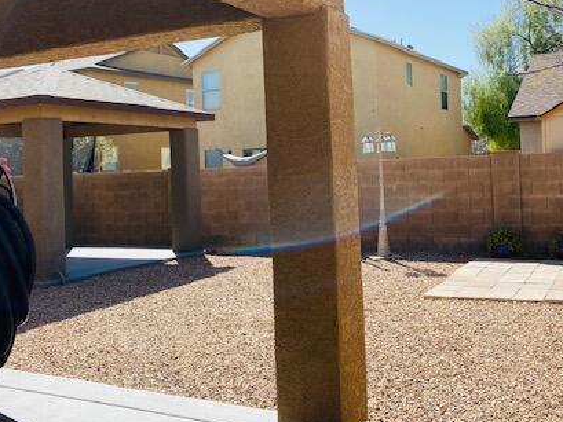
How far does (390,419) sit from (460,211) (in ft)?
29.6

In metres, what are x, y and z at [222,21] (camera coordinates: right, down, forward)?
(-0.37, -1.20, 4.23)

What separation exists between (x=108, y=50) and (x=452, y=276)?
293 inches

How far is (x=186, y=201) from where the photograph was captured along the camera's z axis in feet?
48.2

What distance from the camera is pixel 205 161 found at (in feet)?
77.2

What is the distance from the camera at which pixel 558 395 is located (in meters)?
5.15

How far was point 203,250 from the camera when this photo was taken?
49.2ft

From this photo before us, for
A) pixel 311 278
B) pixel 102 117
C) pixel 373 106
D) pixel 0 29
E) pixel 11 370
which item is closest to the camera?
pixel 311 278

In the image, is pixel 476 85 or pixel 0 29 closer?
pixel 0 29

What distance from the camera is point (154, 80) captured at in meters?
25.8

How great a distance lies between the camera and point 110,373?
632cm

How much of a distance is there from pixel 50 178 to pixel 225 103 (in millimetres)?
12131

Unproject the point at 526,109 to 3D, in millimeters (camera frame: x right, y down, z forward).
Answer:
(7618, -3158, 20537)

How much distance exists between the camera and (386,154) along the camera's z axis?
2179 cm

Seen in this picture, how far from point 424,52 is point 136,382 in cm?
2188

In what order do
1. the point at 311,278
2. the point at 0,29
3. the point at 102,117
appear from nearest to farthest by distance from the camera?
the point at 311,278 → the point at 0,29 → the point at 102,117

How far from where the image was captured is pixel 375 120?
21.1 m

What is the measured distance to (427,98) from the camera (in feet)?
80.6

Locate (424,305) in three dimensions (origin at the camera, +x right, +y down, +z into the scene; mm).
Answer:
(1833, 1211, 8689)

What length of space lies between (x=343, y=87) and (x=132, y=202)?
1319cm

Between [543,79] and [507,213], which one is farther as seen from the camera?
[543,79]

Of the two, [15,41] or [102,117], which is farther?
[102,117]

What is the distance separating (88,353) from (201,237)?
8560 millimetres
